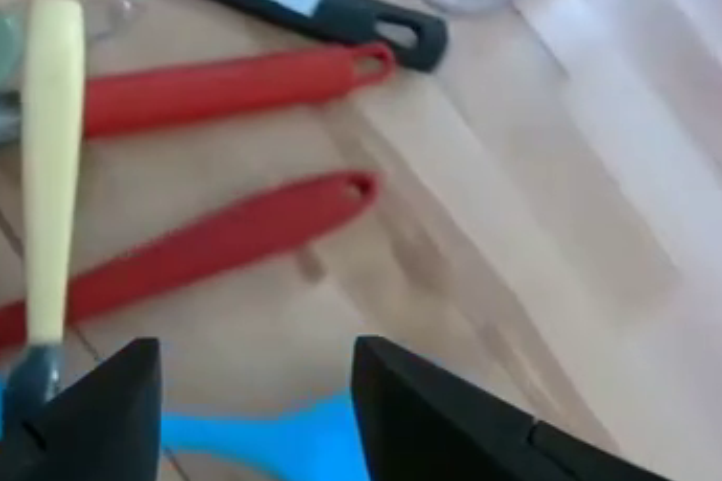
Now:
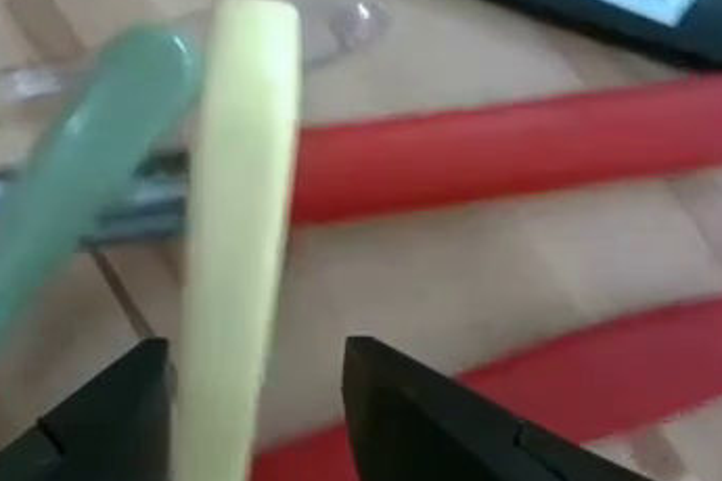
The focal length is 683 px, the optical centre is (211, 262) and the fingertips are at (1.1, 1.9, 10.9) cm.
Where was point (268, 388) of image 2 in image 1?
[75, 233]
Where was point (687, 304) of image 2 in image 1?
[320, 176]
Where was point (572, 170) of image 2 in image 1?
[251, 100]
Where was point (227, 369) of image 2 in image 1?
[50, 225]
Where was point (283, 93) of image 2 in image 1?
[76, 56]
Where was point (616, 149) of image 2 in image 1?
[275, 88]
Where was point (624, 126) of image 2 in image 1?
[279, 74]
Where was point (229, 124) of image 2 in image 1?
[43, 76]
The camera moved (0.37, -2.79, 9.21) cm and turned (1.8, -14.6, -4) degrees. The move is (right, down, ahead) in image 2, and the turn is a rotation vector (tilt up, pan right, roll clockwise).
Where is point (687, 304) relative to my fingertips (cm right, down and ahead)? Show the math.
Same point in image 1: (320, 176)
Lens distortion: small
Without the rotation = (320, 176) rotated by (-1.8, 14.6, 4) degrees = (515, 207)
Disparity in x = 515 − 687 = -172 px
Pixels from centre = 515 − 211 = 304 px
Depth = (focal length × move right − pixels from centre × move ahead) ÷ disparity = (683 × 0.37 − 304 × 9.21) ÷ (-172) = (252.71 − 2799.84) ÷ (-172) = -2547.13 ÷ (-172) = 14.8 cm
Right of the camera ≈ 10.5 cm
Down from the camera ≈ 0.9 cm
From the fingertips = (right, down, depth) − fingertips = (10.5, 0.9, 14.8) − (1.1, 1.9, 10.9) = (9.4, -1.0, 3.9) cm
Between the fingers? no
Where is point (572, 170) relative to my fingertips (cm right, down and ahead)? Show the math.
Same point in image 1: (251, 100)
Lens distortion: small
Without the rotation = (251, 100) rotated by (-1.8, 14.6, 4) degrees = (442, 124)
Disparity in x = 442 − 572 = -130 px
Pixels from centre = 442 − 211 = 231 px
Depth = (focal length × move right − pixels from centre × move ahead) ÷ disparity = (683 × 0.37 − 231 × 9.21) ÷ (-130) = (252.71 − 2127.51) ÷ (-130) = -1874.8 ÷ (-130) = 14.4 cm
Right of the camera = (x − centre x) × depth ÷ focal length = (572 − 211) × 14.4 ÷ 683 = 7.6 cm
Down from the camera = (y − centre y) × depth ÷ focal length = (170 − 262) × 14.4 ÷ 683 = -1.9 cm
From the fingertips = (right, down, depth) − fingertips = (7.6, -1.9, 14.4) − (1.1, 1.9, 10.9) = (6.5, -3.8, 3.5) cm
Between the fingers? no
